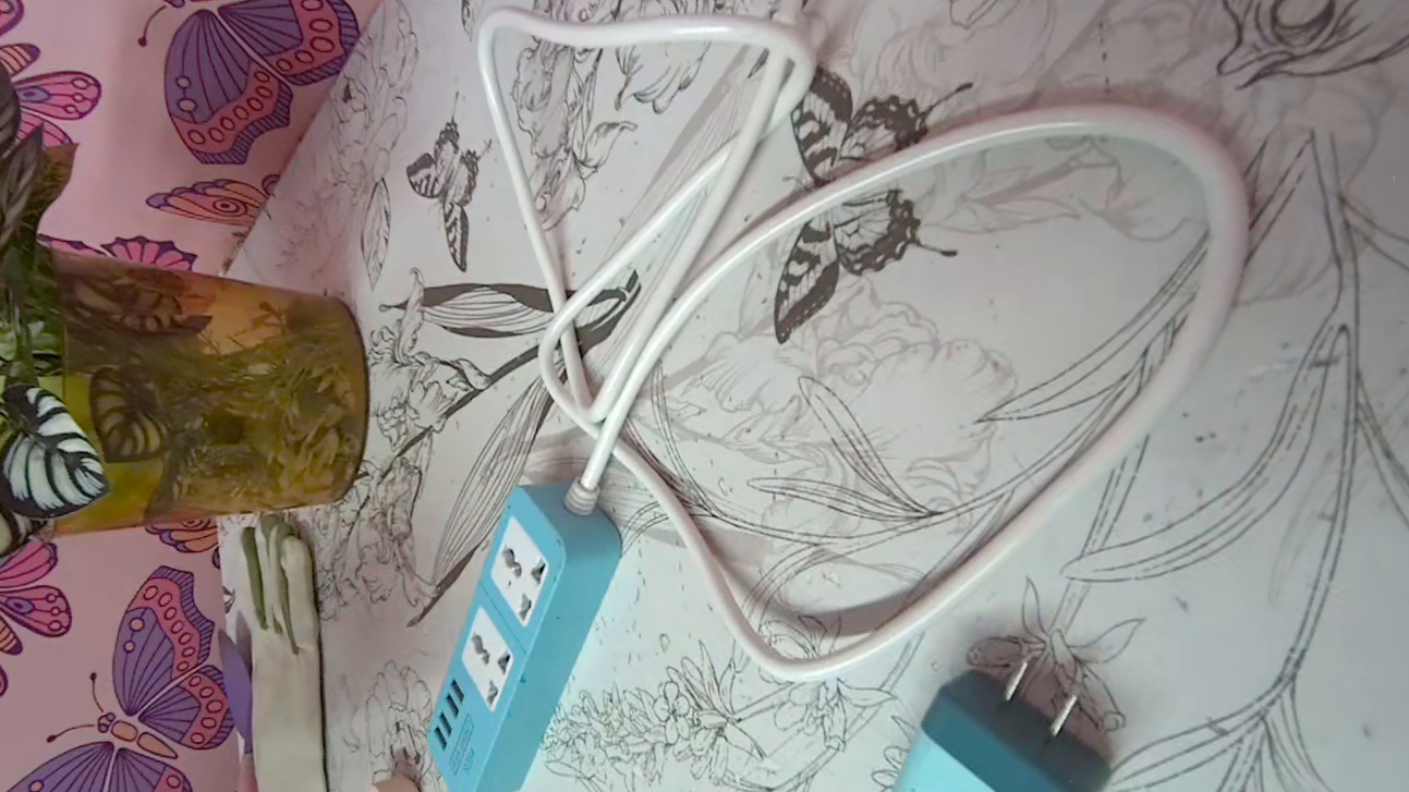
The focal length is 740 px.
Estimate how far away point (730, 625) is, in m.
0.27
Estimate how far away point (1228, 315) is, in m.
0.17
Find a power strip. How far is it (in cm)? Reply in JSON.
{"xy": [554, 555], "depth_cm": 30.8}
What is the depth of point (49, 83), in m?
0.53
